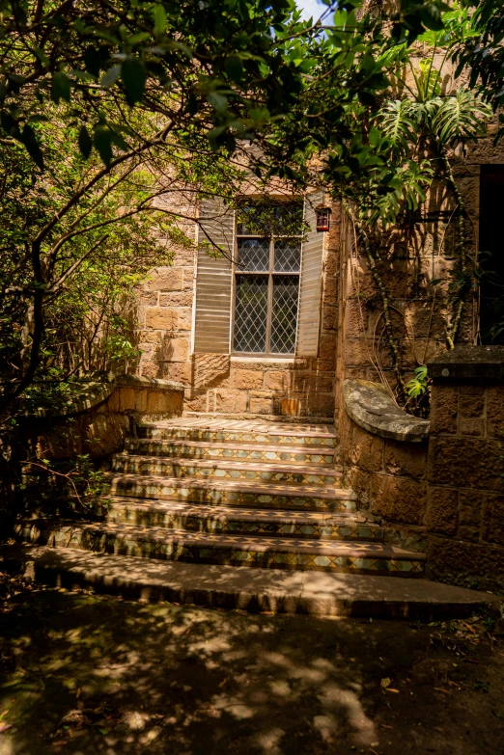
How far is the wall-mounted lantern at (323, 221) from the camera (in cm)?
650.0
